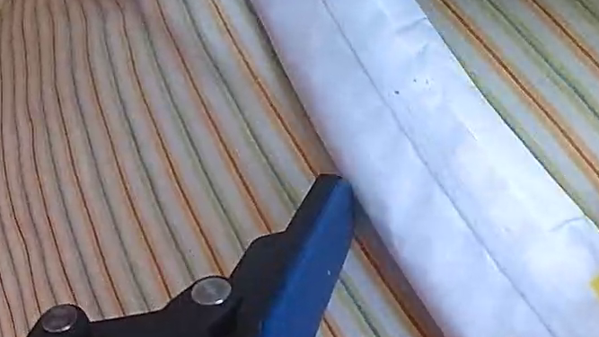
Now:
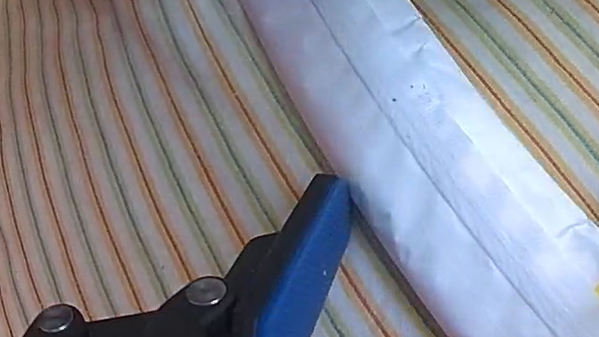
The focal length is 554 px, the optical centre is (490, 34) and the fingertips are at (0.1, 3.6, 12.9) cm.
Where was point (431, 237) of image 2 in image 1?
[427, 228]
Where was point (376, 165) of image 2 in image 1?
[377, 155]
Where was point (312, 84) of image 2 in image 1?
[317, 75]
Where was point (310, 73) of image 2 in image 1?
[316, 64]
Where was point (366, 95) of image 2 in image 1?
[370, 87]
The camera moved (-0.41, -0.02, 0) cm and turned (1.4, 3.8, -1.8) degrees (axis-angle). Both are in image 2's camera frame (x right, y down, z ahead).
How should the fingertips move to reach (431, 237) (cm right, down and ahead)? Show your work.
In image 1: (427, 228)
Lens distortion: too large to triangulate
Depth by eye ≈ 11.4 cm
Right of the camera ≈ -1.3 cm
Down from the camera ≈ 4.4 cm
From the fingertips = (right, down, depth) - fingertips = (-1.3, 4.4, 11.4) - (0.1, 3.6, 12.9) = (-1.4, 0.8, -1.5) cm
Between the fingers? yes
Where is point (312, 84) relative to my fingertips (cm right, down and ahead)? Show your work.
In image 1: (317, 75)
Lens distortion: too large to triangulate
Depth by eye ≈ 13.4 cm
Right of the camera ≈ -4.5 cm
Down from the camera ≈ 1.2 cm
From the fingertips = (right, down, depth) - fingertips = (-4.5, 1.2, 13.4) - (0.1, 3.6, 12.9) = (-4.6, -2.4, 0.5) cm
Between the fingers? no
